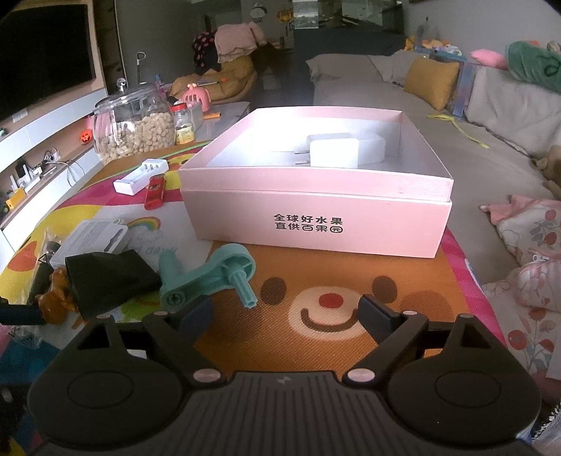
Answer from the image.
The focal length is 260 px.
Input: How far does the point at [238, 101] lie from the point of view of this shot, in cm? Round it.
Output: It's 179 cm away.
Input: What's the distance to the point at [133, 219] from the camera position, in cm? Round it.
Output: 26 cm from the camera.
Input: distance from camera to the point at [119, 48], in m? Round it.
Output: Roughly 1.92 m from the viewpoint.
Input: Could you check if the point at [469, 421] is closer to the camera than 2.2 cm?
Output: Nope.
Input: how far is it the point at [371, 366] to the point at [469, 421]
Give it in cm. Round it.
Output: It's about 3 cm.
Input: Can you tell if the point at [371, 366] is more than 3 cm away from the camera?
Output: Yep.
